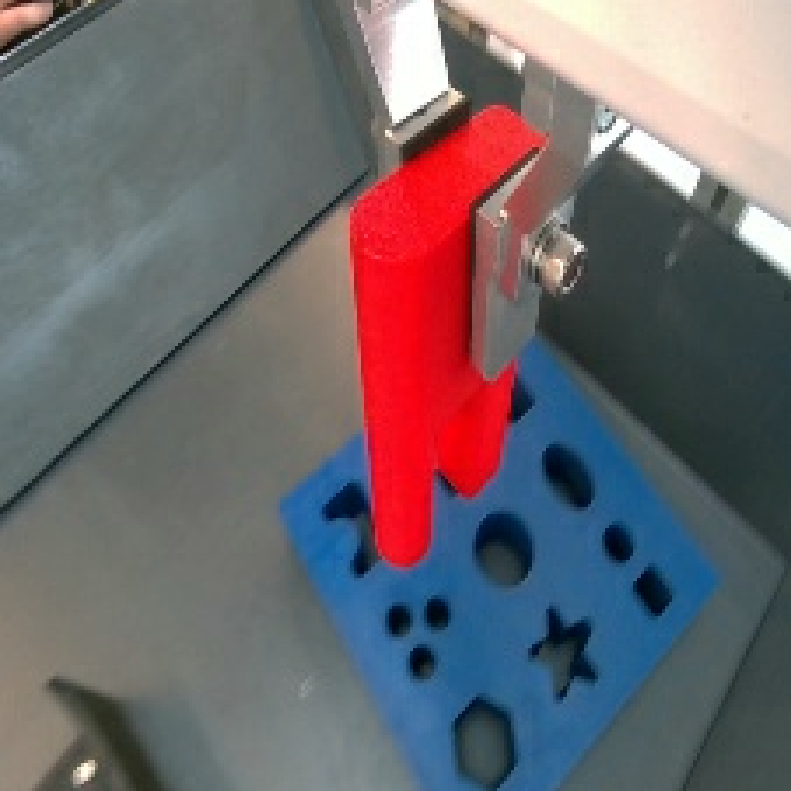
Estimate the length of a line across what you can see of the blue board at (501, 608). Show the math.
Physical span ~ 23.4 cm
Edges: (366, 680), (672, 518)
Span in pixels = sqrt((672 - 366)**2 + (680 - 518)**2) = 346 px
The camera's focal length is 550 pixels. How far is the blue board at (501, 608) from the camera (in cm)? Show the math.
Distance from the camera = focal length * physical span / span in pixels = 550 * 23.4 / 346 = 37.2 cm
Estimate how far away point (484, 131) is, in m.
0.139
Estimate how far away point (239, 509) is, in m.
0.454
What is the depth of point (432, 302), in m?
0.127
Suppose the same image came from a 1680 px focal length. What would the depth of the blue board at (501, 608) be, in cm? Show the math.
Distance from the camera = focal length * physical span / span in pixels = 1680 * 23.4 / 346 = 113.6 cm
